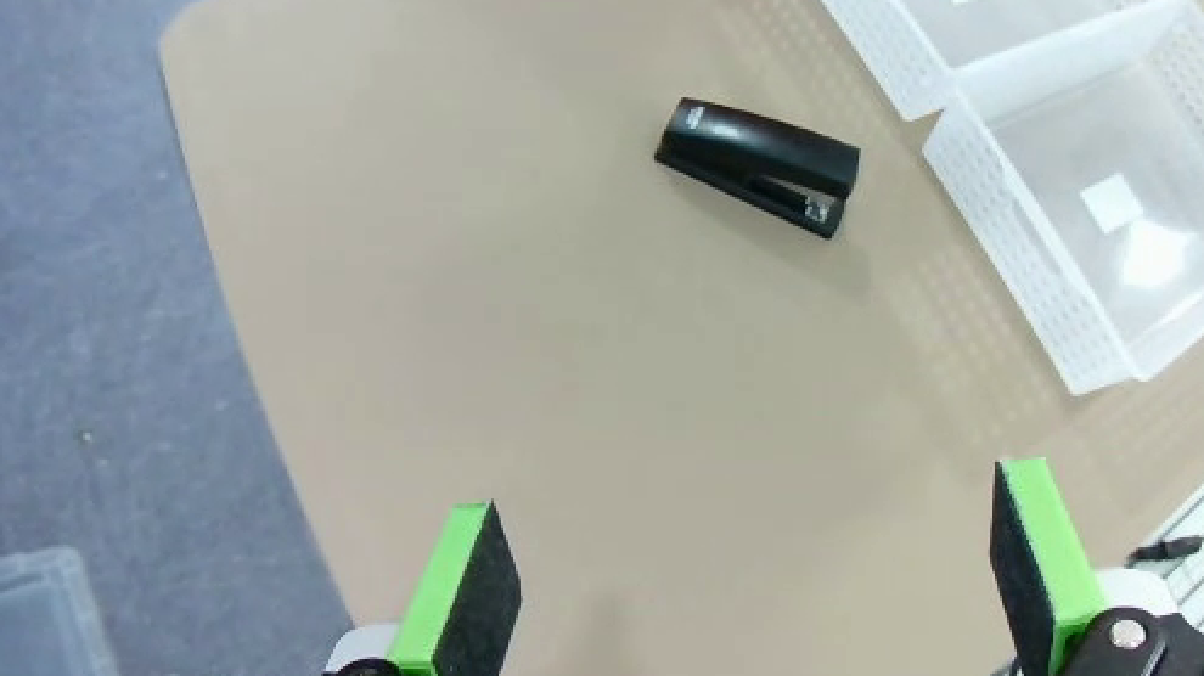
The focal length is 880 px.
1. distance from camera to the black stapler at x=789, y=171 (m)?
The depth is 0.496m.
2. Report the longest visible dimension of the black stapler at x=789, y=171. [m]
It's 0.110m long.
